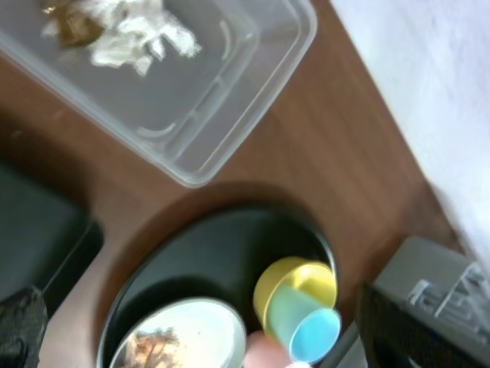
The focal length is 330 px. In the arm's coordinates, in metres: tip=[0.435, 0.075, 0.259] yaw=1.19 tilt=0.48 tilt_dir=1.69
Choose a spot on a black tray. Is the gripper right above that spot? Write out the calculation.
Black tray: at (213, 260)
Going straight down, the gripper lands at: (91, 161)
Gap right in the image ≈ 0.140 m
Gap up in the image ≈ -0.135 m
Image right, in the arm's axes = (cos(yaw), sin(yaw)) = (cos(1.19), sin(1.19)) = (0.372, 0.928)
Image up, in the arm's axes = (-sin(yaw), cos(yaw)) = (-0.928, 0.372)
Move = gap right · image right + gap up · image up = 0.140 · (0.372, 0.928) + (-0.135) · (-0.928, 0.372) = (0.177, 0.080) m
Target = tip + move = (0.435, 0.075) + (0.177, 0.080) = (0.612, 0.155) m
Distance to move = √(0.177² + 0.080²) = 0.194 m
Lined up (within 0.02 m)? 0.194 ≥ 0.02, so no
